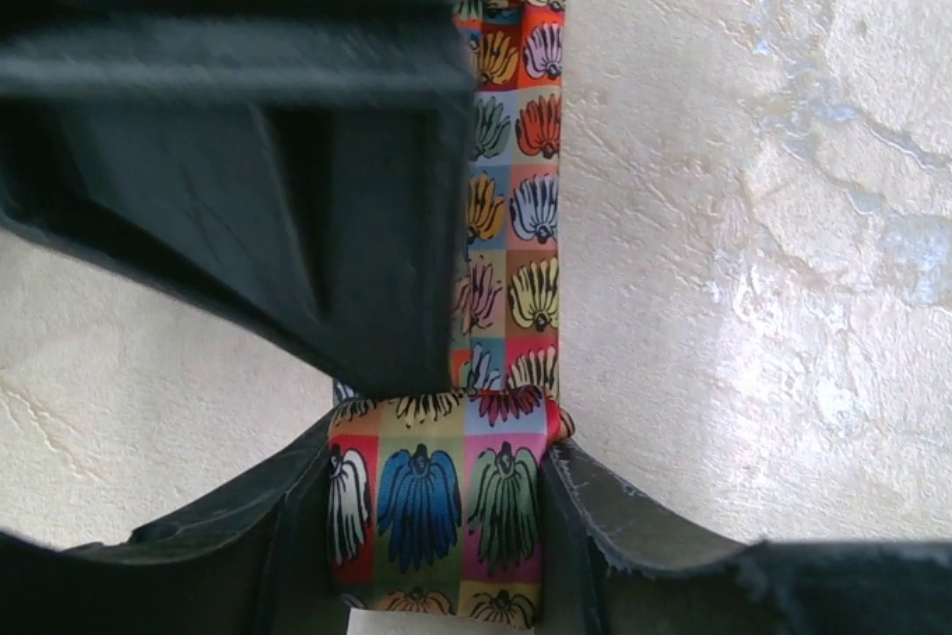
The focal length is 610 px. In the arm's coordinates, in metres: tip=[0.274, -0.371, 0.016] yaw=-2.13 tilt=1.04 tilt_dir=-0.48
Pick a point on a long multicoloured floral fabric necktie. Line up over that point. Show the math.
Long multicoloured floral fabric necktie: at (435, 453)
Spot straight below the gripper: (444, 412)
Offset right in the picture ≈ 0.004 m
Offset up in the picture ≈ -0.010 m
Picture right, in the arm's axes = (cos(yaw), sin(yaw)) = (cos(-2.13), sin(-2.13)) = (-0.531, -0.848)
Picture up, in the arm's axes = (-sin(yaw), cos(yaw)) = (0.848, -0.531)
Move = offset right × picture right + offset up × picture up = 0.004 × (-0.531, -0.848) + (-0.010) × (0.848, -0.531) = (-0.011, 0.002) m
Goal = tip + move = (0.274, -0.371) + (-0.011, 0.002) = (0.263, -0.369) m
Length of the move = √((-0.011)² + 0.002²) = 0.011 m
Lined up before moving (within 0.02 m)? 0.011 < 0.02, so yes
